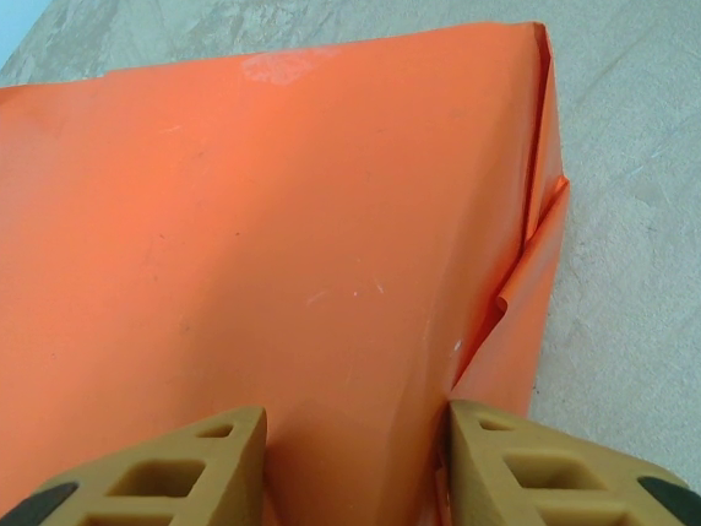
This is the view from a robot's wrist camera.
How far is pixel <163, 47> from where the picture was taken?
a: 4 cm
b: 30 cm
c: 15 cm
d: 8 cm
b

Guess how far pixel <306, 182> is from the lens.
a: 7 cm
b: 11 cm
b

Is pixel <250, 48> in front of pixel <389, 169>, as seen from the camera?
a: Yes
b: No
b

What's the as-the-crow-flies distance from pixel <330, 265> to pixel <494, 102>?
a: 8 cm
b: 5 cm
b

